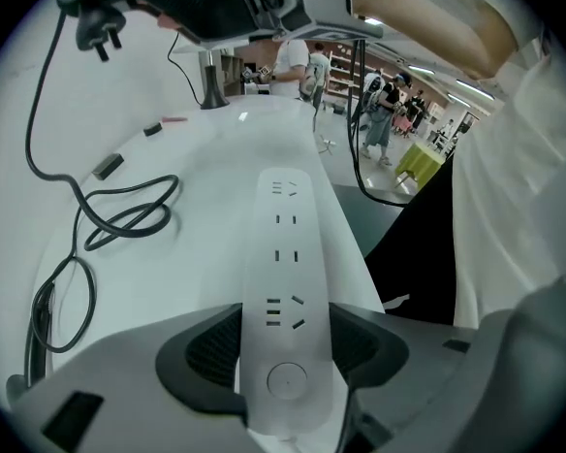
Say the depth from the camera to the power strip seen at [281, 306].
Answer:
Roughly 84 mm.
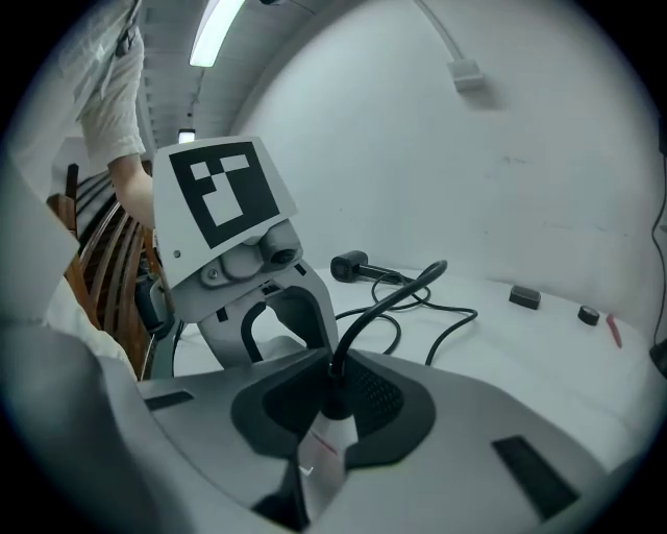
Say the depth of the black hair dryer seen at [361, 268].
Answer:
Roughly 409 mm.
